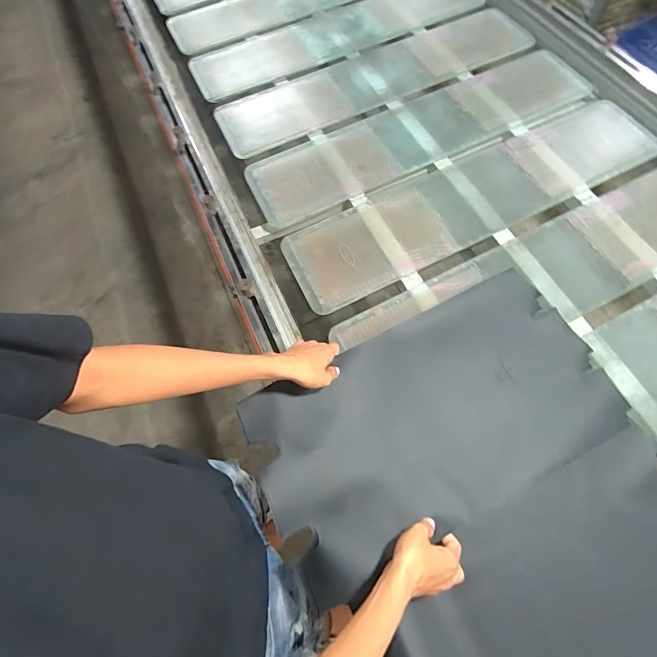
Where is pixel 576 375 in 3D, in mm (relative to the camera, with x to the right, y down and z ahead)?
(427, 74, 701)

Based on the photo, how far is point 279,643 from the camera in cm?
63.7

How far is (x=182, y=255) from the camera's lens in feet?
5.337

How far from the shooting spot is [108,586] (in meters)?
0.333

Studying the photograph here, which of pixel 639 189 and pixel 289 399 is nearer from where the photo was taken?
pixel 289 399

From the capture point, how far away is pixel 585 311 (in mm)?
758

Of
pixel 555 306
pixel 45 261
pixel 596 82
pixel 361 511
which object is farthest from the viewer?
pixel 45 261

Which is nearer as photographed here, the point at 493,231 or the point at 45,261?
the point at 493,231

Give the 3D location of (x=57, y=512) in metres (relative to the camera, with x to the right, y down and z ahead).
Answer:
(-0.196, 0.129, 0.311)

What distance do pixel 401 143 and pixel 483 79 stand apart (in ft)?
1.097

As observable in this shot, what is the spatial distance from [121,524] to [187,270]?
1362mm

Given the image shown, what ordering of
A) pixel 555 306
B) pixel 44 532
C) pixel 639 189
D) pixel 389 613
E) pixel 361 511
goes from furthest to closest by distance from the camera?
1. pixel 639 189
2. pixel 555 306
3. pixel 361 511
4. pixel 389 613
5. pixel 44 532

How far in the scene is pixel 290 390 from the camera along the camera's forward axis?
663mm

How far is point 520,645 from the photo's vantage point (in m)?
0.585

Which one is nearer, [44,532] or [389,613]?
[44,532]

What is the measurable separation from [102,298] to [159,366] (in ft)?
4.755

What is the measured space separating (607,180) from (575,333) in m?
0.409

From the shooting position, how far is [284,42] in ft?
3.373

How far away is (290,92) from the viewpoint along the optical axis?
95.7cm

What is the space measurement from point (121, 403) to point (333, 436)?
32.5cm

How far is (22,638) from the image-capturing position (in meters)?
0.256

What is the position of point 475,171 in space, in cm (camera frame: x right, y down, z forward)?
(33.2, -35.8, 85.5)

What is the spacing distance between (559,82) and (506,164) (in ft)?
1.195
